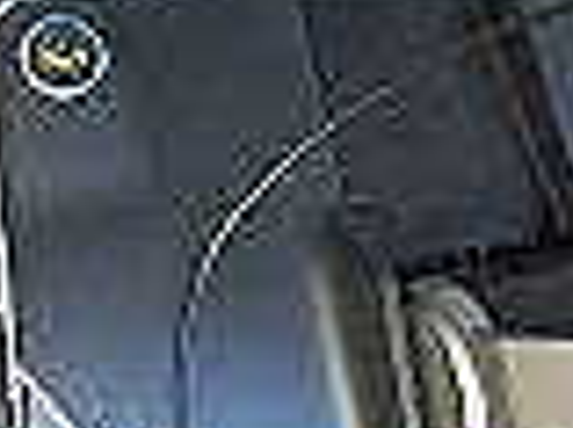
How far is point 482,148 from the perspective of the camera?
1.742 ft

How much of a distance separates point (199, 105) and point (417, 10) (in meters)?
0.233

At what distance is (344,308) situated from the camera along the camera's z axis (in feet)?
1.404

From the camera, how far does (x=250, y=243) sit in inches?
16.83

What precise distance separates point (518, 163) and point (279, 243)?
0.226 metres

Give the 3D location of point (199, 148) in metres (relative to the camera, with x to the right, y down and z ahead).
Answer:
(-0.058, -0.044, 0.432)

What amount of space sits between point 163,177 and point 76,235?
6.6 cm

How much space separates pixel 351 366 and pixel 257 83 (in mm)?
202

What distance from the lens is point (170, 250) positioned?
1.350ft

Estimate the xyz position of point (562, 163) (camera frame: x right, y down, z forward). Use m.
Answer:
(0.216, -0.040, 0.522)

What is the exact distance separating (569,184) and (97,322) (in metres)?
0.370

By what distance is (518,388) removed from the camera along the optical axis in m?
0.328

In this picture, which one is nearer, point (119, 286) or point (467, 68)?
point (119, 286)

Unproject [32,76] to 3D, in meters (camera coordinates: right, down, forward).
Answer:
(-0.160, -0.087, 0.400)

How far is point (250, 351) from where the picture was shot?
0.412 metres

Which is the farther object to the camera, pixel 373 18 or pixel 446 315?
pixel 373 18

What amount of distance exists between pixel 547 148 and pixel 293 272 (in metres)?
0.245

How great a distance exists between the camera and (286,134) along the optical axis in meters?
0.452

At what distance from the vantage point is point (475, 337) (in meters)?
0.356

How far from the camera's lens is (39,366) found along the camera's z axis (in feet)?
1.235
